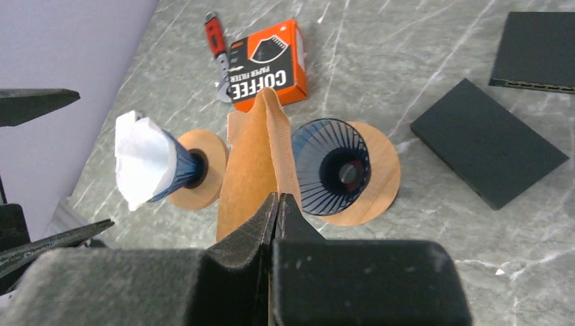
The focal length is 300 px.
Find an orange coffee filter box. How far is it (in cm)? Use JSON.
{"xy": [266, 54], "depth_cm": 52.7}
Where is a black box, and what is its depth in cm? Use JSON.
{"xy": [533, 66], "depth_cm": 38.1}
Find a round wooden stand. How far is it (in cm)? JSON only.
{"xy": [194, 198], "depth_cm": 41.9}
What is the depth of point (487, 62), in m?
0.428
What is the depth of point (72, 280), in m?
0.031
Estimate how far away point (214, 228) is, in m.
0.568
